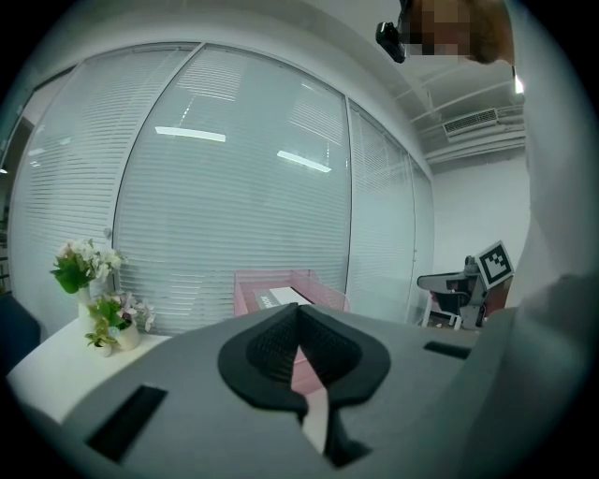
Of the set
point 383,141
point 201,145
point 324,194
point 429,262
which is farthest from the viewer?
point 429,262

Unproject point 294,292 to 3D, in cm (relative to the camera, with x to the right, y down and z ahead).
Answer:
(-1.6, 17.2, 42.8)

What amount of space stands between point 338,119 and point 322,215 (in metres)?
0.722

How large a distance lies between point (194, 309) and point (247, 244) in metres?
0.327

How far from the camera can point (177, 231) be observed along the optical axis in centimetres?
40.4

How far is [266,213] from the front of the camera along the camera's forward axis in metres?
0.561

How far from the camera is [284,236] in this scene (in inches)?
23.60

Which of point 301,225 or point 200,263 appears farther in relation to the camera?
point 301,225

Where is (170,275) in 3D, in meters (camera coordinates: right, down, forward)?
(-0.457, 0.134, 0.390)

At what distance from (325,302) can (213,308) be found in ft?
1.374

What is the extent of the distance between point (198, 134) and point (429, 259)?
277.0 cm

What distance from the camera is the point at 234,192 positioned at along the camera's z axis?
0.499 meters

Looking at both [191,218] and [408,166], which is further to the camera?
[408,166]

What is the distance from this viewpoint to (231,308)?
49.1cm

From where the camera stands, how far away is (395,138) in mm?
1211

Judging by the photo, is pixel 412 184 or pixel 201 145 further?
pixel 412 184

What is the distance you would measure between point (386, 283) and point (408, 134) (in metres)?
2.173

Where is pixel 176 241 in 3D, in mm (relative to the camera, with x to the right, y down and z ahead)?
(-431, 14, 403)

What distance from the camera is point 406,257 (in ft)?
3.976

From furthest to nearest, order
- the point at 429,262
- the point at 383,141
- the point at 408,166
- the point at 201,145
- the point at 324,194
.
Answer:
the point at 429,262 → the point at 408,166 → the point at 383,141 → the point at 324,194 → the point at 201,145

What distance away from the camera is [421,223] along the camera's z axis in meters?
1.462

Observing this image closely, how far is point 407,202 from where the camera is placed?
1244mm

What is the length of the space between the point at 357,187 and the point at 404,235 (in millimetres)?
792
